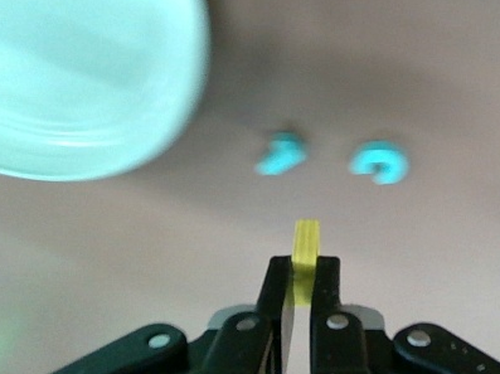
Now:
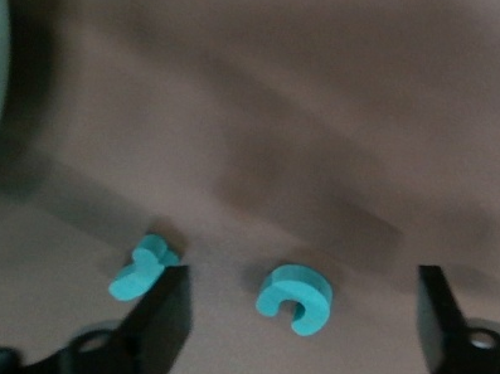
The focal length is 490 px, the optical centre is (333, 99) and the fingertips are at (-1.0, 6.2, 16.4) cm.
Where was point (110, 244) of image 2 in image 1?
[261, 136]
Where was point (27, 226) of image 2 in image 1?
[210, 131]
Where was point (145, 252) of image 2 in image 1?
[280, 143]
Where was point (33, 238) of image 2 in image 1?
[214, 138]
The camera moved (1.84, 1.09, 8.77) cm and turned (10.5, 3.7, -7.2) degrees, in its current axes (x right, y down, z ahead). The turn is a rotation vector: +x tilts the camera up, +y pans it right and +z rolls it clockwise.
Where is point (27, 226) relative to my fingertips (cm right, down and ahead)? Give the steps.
In image 1: (210, 131)
Lens distortion: small
Without the rotation = (210, 131) rotated by (-10.5, -3.7, 7.2) degrees = (163, 206)
Disparity in x = 163 - 27 = 136 px
Pixels from centre = 163 - 333 = -170 px
Depth = (focal length * move right - pixels from centre * move ahead) / disparity = (490 * 1.84 - (-170) * 8.77) / 136 = (901.6 - (-1490.9)) / 136 = 2392.5 / 136 = 17.6 cm
Right of the camera: about -11.2 cm
Down from the camera: about 4.6 cm
Offset = (right, down, depth) - fingertips = (-11.2, 4.6, 17.6) - (-1.0, 6.2, 16.4) = (-10.2, -1.6, 1.2) cm
Would the fingertips close on that exact spot? no
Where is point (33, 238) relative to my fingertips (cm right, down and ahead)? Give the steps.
In image 1: (214, 138)
Lens distortion: small
Without the rotation = (214, 138) rotated by (-10.5, -3.7, 7.2) degrees = (166, 214)
Disparity in x = 166 - 33 = 133 px
Pixels from centre = 166 - 333 = -167 px
Depth = (focal length * move right - pixels from centre * move ahead) / disparity = (490 * 1.84 - (-167) * 8.77) / 133 = (901.6 - (-1464.59)) / 133 = 2366.19 / 133 = 17.8 cm
Right of the camera: about -11.1 cm
Down from the camera: about 5.1 cm
Offset = (right, down, depth) - fingertips = (-11.1, 5.1, 17.8) - (-1.0, 6.2, 16.4) = (-10.1, -1.1, 1.4) cm
Would the fingertips close on that exact spot? no
